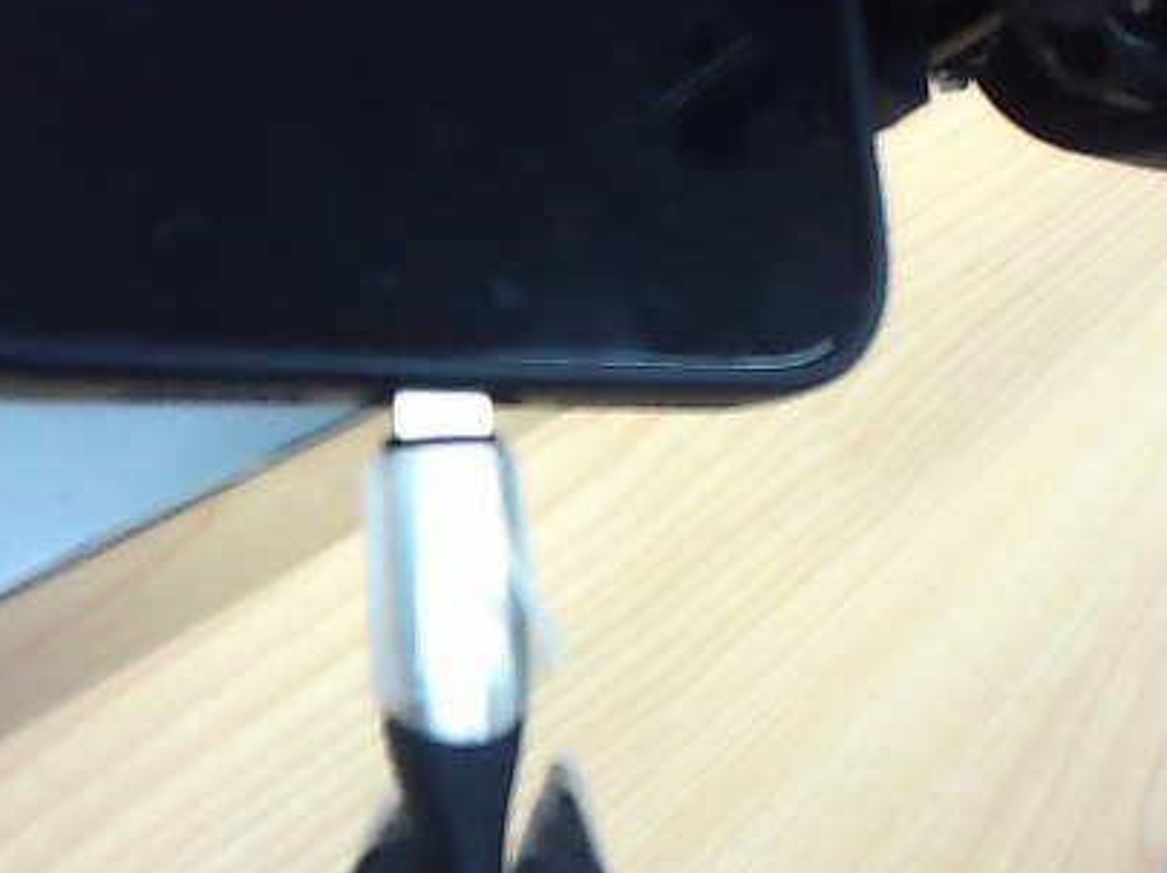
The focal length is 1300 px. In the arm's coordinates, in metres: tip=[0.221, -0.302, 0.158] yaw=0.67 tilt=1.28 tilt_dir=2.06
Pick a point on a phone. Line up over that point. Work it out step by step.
Phone: at (260, 24)
Going straight down, the gripper lands at: (487, 812)
Gap right in the picture: about -0.036 m
Gap up in the picture: about 0.035 m
Picture right, in the arm's axes = (cos(yaw), sin(yaw)) = (cos(0.67), sin(0.67)) = (0.784, 0.621)
Picture up, in the arm's axes = (-sin(yaw), cos(yaw)) = (-0.621, 0.784)
Move = gap right * picture right + gap up * picture up = -0.036 * (0.784, 0.621) + 0.035 * (-0.621, 0.784) = (-0.050, 0.005) m
Target = tip + move = (0.221, -0.302) + (-0.050, 0.005) = (0.171, -0.297) m
Length of the move = sqrt((-0.050)^2 + 0.005^2) = 0.050 m
Already lined up (within 0.02 m)? 0.050 >= 0.02, so no
